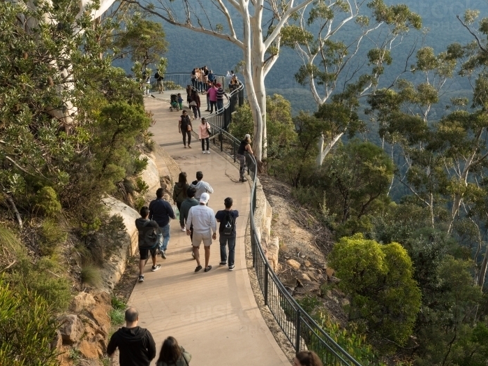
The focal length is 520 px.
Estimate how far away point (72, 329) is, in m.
6.223
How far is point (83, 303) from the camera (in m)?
7.121
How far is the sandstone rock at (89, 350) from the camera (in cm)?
637.5
